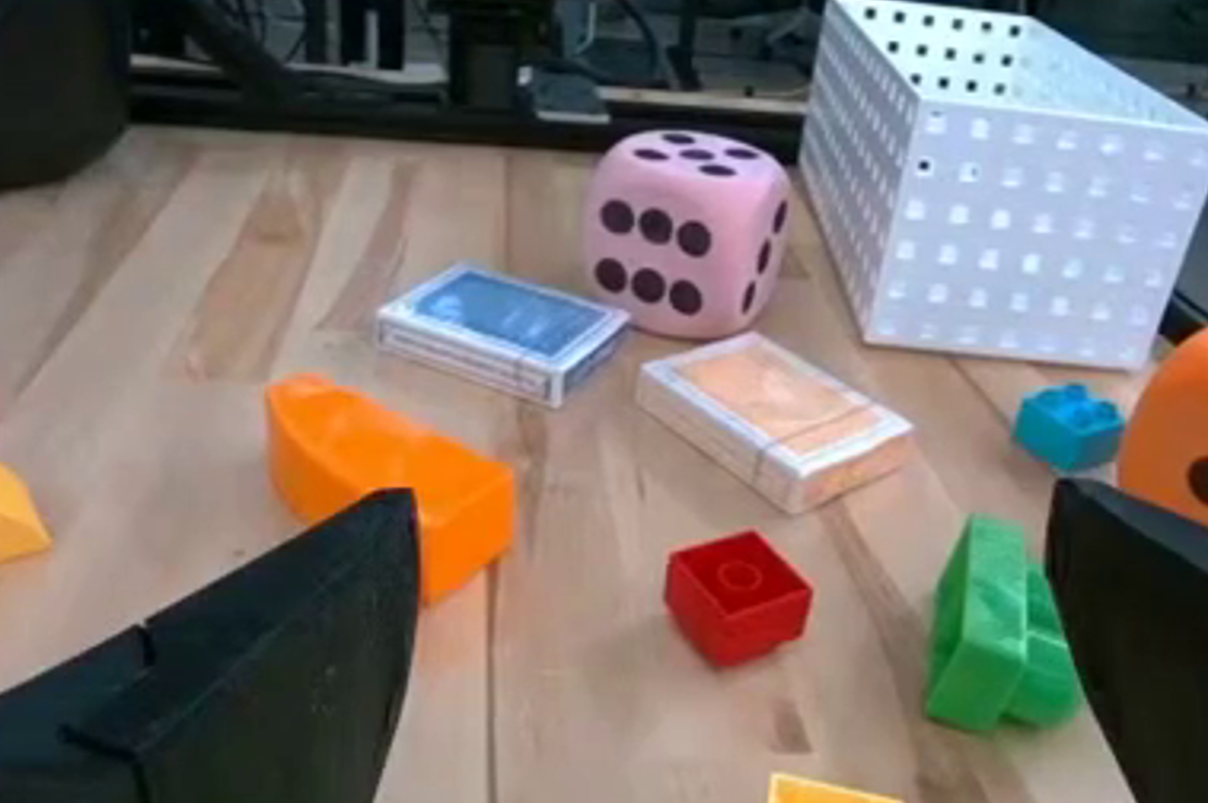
<question>From this vantage point, how far off is the pink die? Answer in centimeters. Roughly is fine. Leave out the unit.</question>
<answer>46</answer>
<question>i wonder if the pink die is wider than 20 cm</question>
<answer>no</answer>
